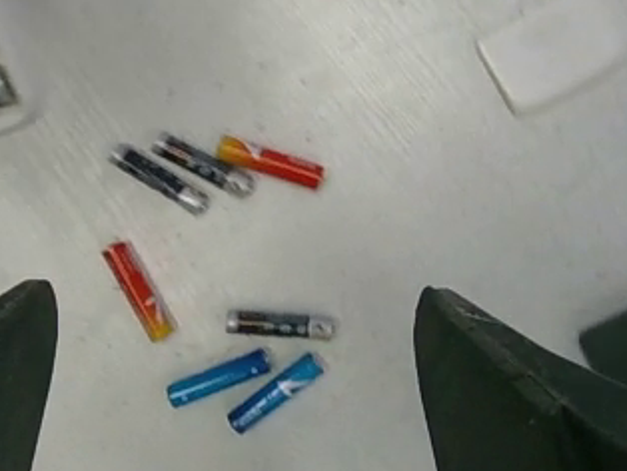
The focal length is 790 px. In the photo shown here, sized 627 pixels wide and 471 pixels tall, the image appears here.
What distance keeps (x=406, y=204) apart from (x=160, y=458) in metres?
0.147

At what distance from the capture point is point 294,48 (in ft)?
1.033

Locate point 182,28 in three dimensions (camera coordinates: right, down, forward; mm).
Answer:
(-54, -85, 316)

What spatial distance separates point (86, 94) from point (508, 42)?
17.1 centimetres

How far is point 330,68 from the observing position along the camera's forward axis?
0.315m

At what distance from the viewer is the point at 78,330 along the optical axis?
1.073ft

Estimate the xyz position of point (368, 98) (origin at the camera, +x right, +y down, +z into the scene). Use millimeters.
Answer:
(22, -55, 315)

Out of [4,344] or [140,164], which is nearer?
[4,344]

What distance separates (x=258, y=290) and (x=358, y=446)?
0.247ft

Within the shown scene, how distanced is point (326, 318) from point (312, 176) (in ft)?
0.190

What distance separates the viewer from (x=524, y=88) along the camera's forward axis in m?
0.309

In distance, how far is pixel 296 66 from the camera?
315 millimetres

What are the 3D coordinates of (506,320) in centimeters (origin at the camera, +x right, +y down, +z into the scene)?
(7.6, 3.3, 32.0)

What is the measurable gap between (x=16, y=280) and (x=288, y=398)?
12.5cm

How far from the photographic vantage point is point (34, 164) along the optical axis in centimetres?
32.2

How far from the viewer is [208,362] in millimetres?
326

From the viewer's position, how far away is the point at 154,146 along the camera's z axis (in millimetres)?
312

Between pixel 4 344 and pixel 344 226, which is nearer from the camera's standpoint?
pixel 4 344

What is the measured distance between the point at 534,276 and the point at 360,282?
0.068 metres

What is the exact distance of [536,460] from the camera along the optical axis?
0.091 m
